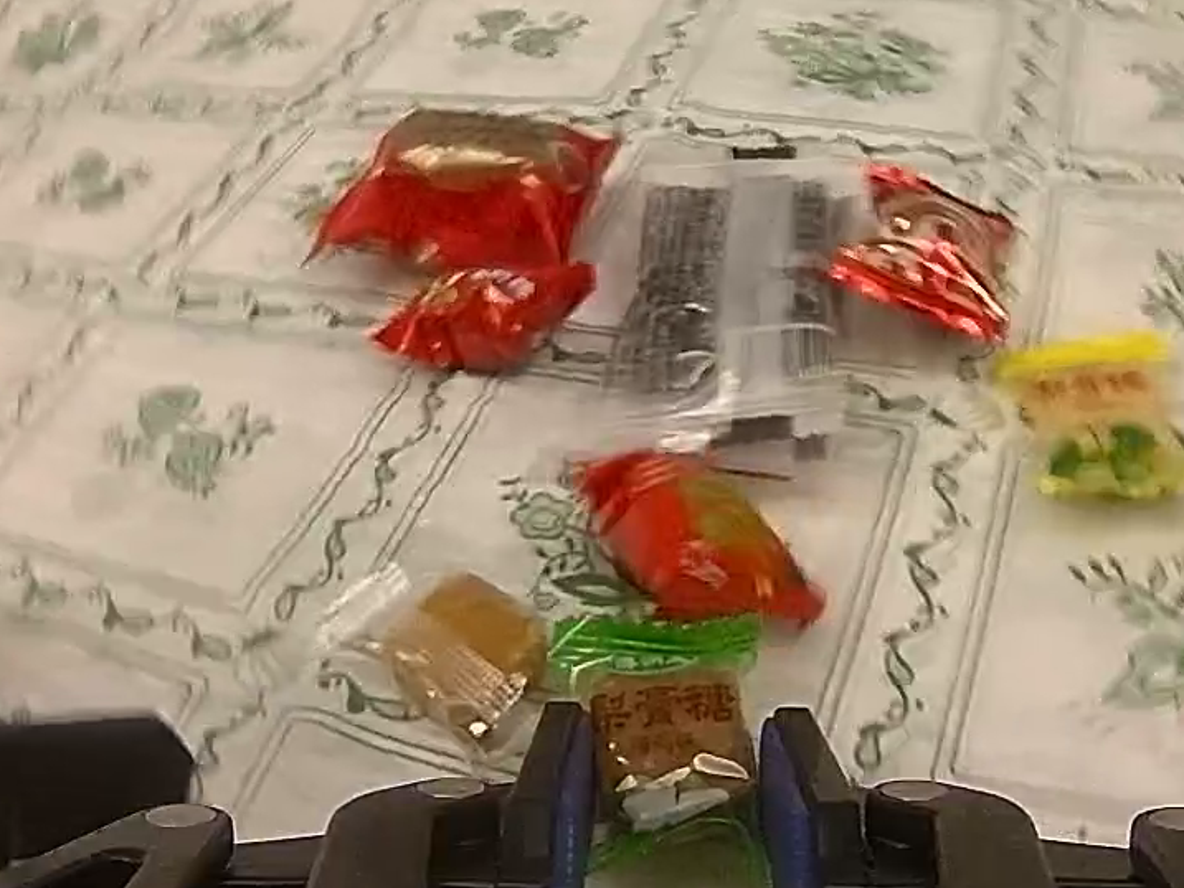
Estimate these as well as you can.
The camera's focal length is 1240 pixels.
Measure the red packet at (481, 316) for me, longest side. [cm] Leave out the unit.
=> 4
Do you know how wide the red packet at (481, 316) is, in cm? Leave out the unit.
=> 2
